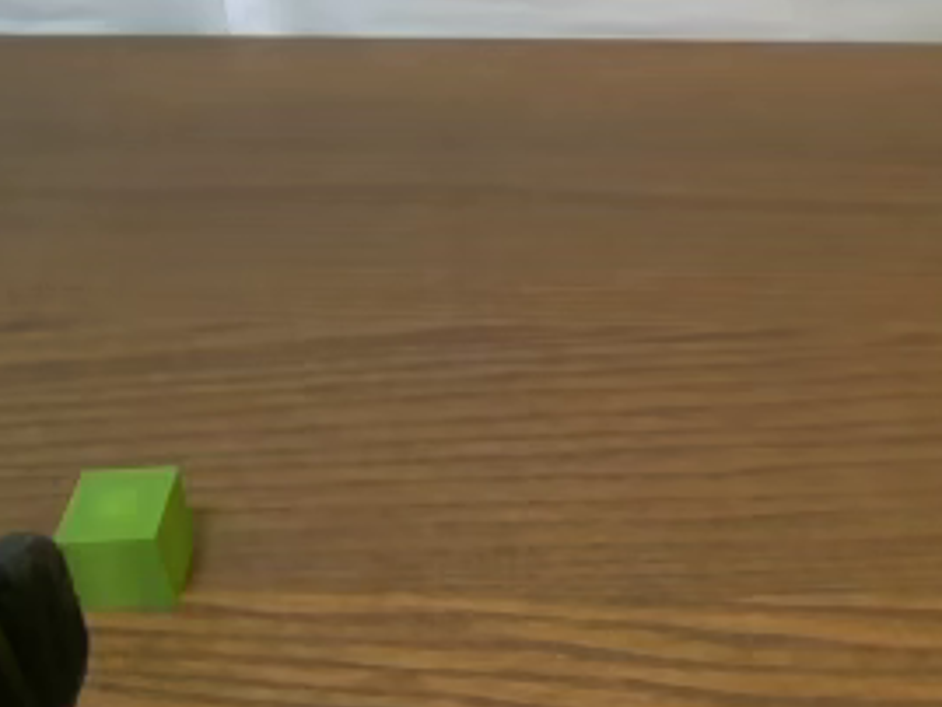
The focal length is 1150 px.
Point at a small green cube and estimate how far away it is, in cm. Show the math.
Location: (124, 533)
Endpoints: (124, 470), (124, 607)
Apparent size = 607 - 470 = 137 px
Actual size ~ 3.6 cm
Depth = focal length * actual size / apparent size = 1150 * 3.6 / 137 = 30.2 cm
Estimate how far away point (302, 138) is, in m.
0.533
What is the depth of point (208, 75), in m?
0.590
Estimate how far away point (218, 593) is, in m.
0.311
